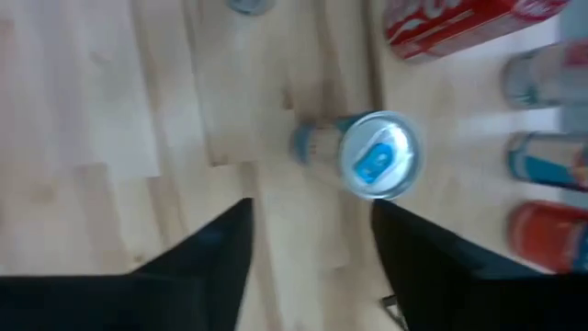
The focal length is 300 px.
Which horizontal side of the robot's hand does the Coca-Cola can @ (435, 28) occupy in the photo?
right

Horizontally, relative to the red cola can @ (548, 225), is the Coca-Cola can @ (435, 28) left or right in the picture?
left

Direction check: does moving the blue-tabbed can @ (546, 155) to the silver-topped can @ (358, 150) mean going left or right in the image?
left

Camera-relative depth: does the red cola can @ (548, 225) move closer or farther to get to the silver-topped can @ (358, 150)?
closer

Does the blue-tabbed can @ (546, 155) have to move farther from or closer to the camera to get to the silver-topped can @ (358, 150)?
closer

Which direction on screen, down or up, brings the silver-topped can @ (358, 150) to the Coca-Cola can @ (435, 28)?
up

